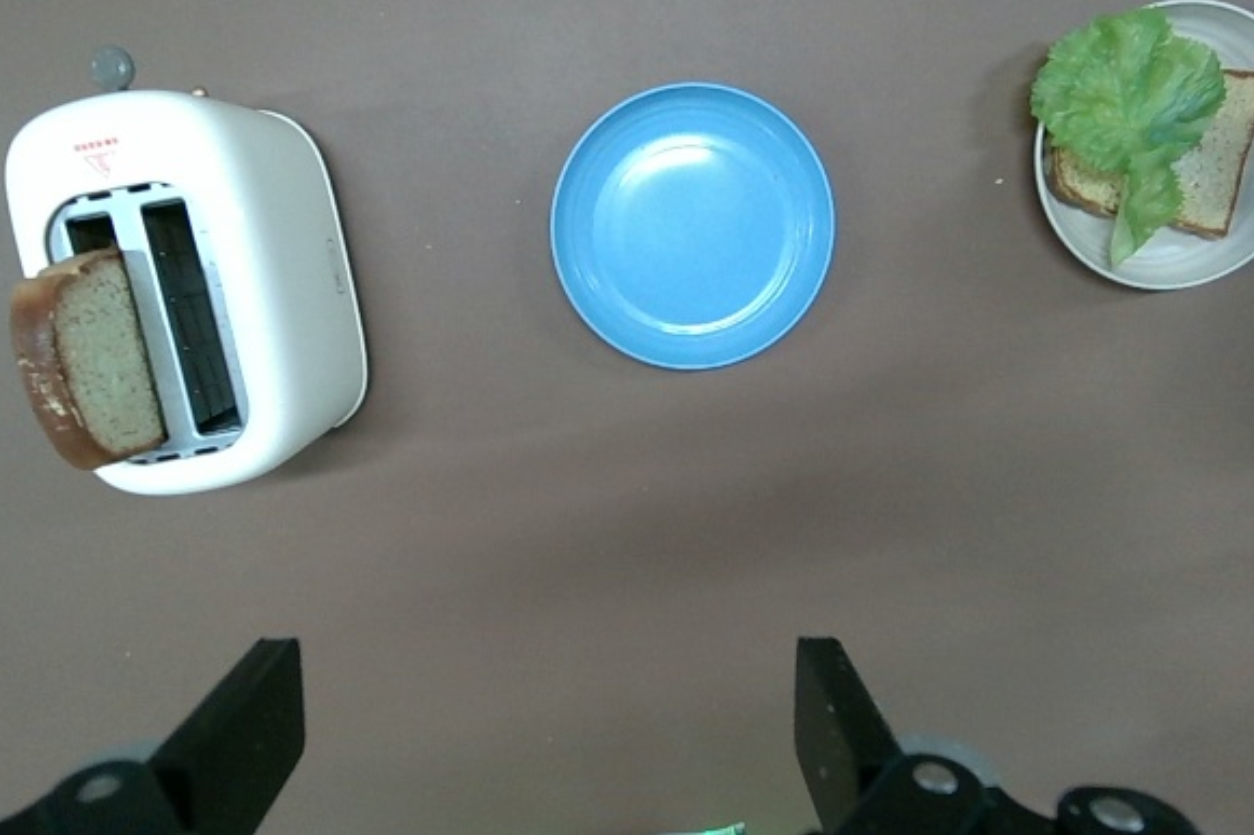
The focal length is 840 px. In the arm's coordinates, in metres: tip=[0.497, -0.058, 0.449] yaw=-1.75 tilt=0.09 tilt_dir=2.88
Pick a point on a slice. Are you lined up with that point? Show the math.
Slice: at (76, 331)
Where the gripper would land: (595, 318)
Error right in the picture ≈ -0.249 m
Error up in the picture ≈ 0.027 m
Picture right, in the arm's axes = (cos(yaw), sin(yaw)) = (cos(-1.75), sin(-1.75)) = (-0.178, -0.984)
Picture up, in the arm's axes = (-sin(yaw), cos(yaw)) = (0.984, -0.178)
Move = error right × picture right + error up × picture up = -0.249 × (-0.178, -0.984) + 0.027 × (0.984, -0.178) = (0.071, 0.240) m
Target = tip + move = (0.497, -0.058) + (0.071, 0.240) = (0.568, 0.182) m
Length of the move = √(0.071² + 0.240²) = 0.250 m
Lined up (within 0.02 m)? 0.250 ≥ 0.02, so no
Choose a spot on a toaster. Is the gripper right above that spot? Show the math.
Toaster: at (212, 195)
Where the gripper would land: (595, 318)
Error right in the picture ≈ -0.200 m
Error up in the picture ≈ 0.091 m
Picture right, in the arm's axes = (cos(yaw), sin(yaw)) = (cos(-1.75), sin(-1.75)) = (-0.178, -0.984)
Picture up, in the arm's axes = (-sin(yaw), cos(yaw)) = (0.984, -0.178)
Move = error right × picture right + error up × picture up = -0.200 × (-0.178, -0.984) + 0.091 × (0.984, -0.178) = (0.125, 0.181) m
Target = tip + move = (0.497, -0.058) + (0.125, 0.181) = (0.622, 0.123) m
Length of the move = √(0.125² + 0.181²) = 0.220 m
Lined up (within 0.02 m)? 0.220 ≥ 0.02, so no
